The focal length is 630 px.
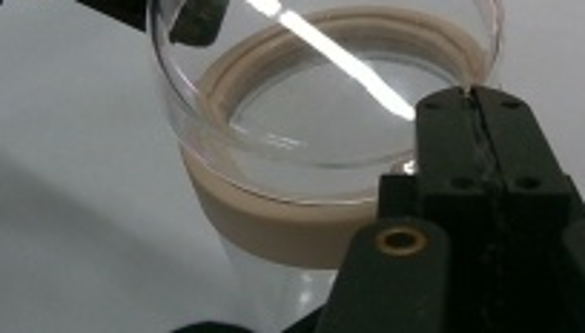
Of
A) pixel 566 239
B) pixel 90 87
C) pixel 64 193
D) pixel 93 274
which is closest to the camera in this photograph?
pixel 566 239

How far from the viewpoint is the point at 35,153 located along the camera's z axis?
318 millimetres

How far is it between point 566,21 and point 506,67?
5.3 centimetres

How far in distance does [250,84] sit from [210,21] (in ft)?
0.062

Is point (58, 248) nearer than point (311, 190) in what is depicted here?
No

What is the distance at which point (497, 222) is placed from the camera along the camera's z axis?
0.252 feet

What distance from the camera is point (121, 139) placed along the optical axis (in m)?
0.314

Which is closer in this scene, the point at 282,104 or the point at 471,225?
the point at 471,225

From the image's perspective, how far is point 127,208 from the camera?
281mm

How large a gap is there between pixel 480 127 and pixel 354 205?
0.027 m

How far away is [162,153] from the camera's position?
0.301 metres

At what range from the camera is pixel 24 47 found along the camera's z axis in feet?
1.279

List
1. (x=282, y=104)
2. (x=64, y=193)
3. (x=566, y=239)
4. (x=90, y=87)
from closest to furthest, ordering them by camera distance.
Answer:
(x=566, y=239), (x=282, y=104), (x=64, y=193), (x=90, y=87)

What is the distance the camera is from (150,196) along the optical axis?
28.2 cm

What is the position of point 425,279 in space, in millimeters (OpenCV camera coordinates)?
(14, 12, 65)

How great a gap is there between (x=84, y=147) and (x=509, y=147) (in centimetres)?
26.1

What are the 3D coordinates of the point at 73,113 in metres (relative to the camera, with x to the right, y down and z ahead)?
(-0.106, -0.028, 0.335)

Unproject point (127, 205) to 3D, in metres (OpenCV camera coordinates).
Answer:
(-0.067, 0.015, 0.281)

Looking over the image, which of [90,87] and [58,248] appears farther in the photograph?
[90,87]

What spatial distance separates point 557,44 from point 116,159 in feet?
0.720

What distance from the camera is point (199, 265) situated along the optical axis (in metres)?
0.251

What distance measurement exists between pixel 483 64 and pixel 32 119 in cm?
25.4

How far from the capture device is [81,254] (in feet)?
0.880
